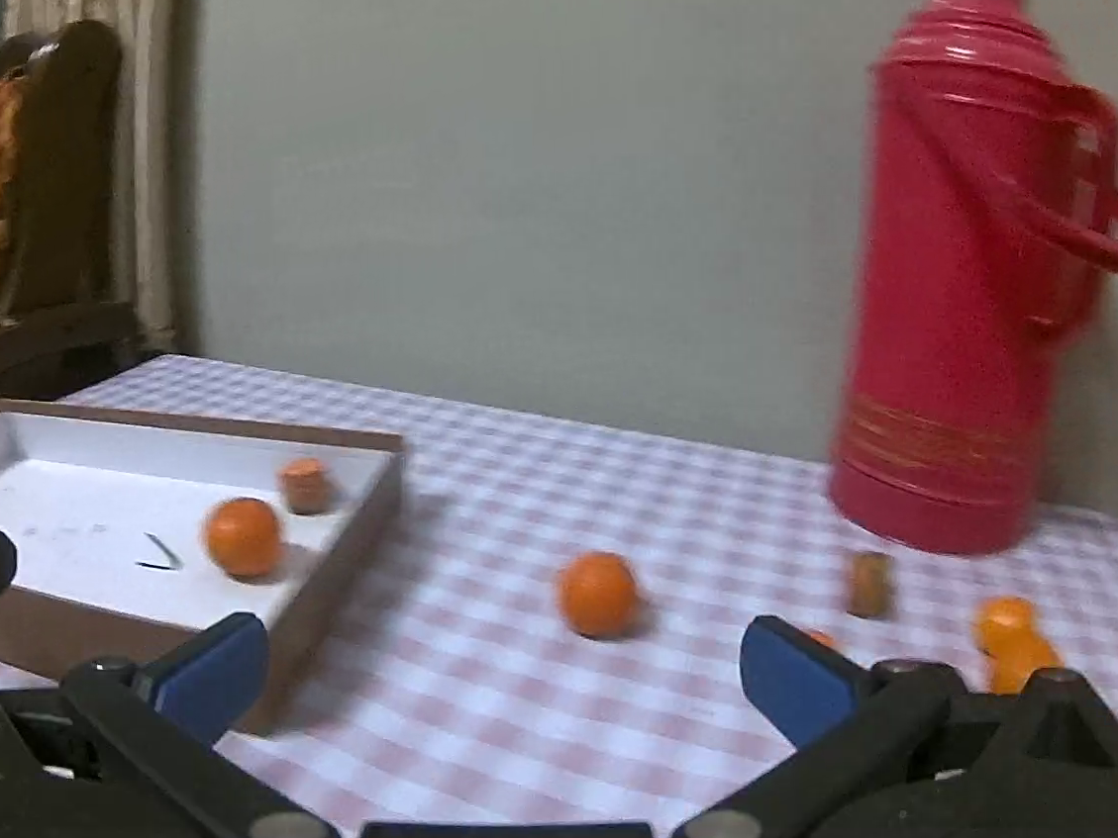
Query: Once the image is turned upside down by a half-turn rotation, is the small orange citrus fruit located at 600,599 on the right or left of the tall red thermos flask?
Result: right
Query: After a horizontal flip of the picture, would the tall red thermos flask sit further to the left or right than the small orange citrus fruit located at 600,599?
Result: left
